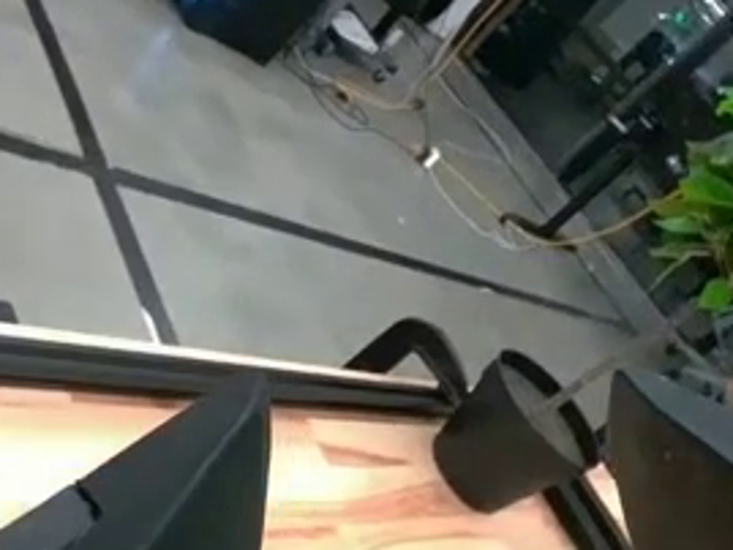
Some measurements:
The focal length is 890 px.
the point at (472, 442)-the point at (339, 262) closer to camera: The point at (472, 442)
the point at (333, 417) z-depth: 67 cm
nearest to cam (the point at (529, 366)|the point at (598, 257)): The point at (529, 366)
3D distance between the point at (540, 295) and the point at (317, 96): 142 cm
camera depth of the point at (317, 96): 397 cm
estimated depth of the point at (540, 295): 425 cm
